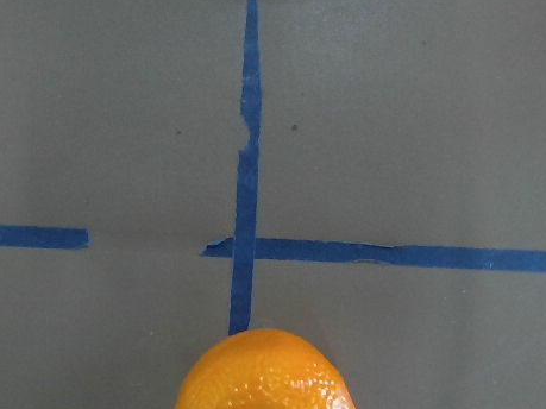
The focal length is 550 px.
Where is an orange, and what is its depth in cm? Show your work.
Location: (263, 402)
Opposite edges: (177, 398), (350, 398)
Size in pixels = 350 − 177 = 173 px
True size ≈ 6.6 cm
Distance = focal length × true size / size in pixels = 550 × 6.6 / 173 = 21.0 cm
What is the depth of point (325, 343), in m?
0.25
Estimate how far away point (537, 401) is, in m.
0.25
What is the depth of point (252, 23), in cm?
26.5
